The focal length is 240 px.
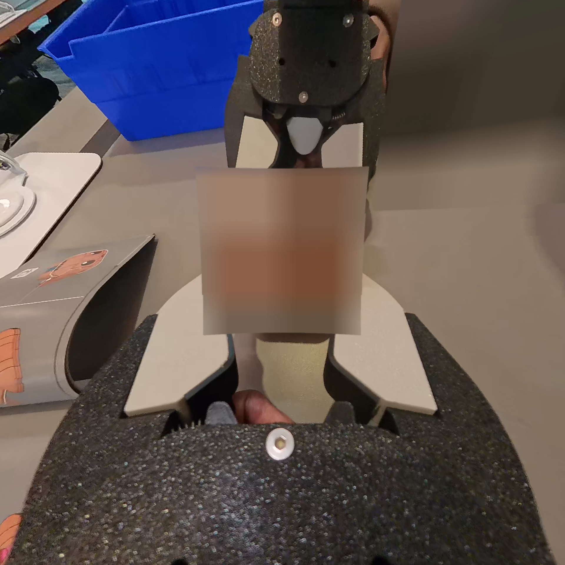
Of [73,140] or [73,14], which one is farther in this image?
[73,140]

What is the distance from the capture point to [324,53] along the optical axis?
13.7cm

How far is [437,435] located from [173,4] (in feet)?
1.774

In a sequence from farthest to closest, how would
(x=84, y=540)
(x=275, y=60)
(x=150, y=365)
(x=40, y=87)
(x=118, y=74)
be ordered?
(x=40, y=87) > (x=118, y=74) > (x=275, y=60) > (x=150, y=365) > (x=84, y=540)

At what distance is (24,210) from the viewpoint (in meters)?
0.273

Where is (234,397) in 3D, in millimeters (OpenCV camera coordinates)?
(-24, 57, 117)

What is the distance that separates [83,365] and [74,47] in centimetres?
29.3

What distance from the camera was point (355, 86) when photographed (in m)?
0.139

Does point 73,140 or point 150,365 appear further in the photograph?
point 73,140

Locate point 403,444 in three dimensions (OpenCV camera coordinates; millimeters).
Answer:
(25, 34, 50)

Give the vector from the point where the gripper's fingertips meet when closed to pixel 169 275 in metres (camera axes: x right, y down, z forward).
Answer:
(-0.100, 0.003, 0.069)

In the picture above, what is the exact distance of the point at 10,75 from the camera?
117.0cm

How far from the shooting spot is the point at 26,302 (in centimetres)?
16.5

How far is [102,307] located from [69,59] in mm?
247

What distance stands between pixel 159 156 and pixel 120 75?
0.256 feet

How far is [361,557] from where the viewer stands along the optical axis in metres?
0.037

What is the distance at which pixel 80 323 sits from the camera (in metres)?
0.203

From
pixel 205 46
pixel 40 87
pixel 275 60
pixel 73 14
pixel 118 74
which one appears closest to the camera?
pixel 275 60

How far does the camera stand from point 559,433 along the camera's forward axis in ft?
0.415

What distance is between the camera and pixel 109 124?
1.162 ft

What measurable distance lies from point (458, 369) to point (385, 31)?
0.811ft

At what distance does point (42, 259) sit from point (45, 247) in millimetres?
33

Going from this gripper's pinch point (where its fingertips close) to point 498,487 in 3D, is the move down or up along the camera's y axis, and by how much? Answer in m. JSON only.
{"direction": "down", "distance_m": 0.050}

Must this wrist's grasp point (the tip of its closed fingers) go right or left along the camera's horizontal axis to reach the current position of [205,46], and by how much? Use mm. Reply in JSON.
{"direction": "left", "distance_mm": 72}

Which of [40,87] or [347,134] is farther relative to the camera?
[40,87]

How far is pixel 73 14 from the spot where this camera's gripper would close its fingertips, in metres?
0.393

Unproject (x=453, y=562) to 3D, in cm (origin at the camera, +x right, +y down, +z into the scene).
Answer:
(2.6, 4.3, 3.6)
